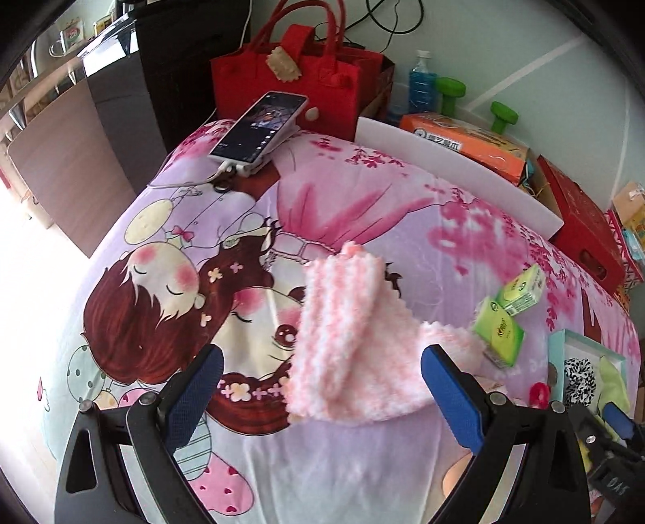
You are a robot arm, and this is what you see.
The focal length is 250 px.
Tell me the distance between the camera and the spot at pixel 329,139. 0.358 meters
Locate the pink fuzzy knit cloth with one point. 350,343
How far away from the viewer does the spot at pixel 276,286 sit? 0.217 meters
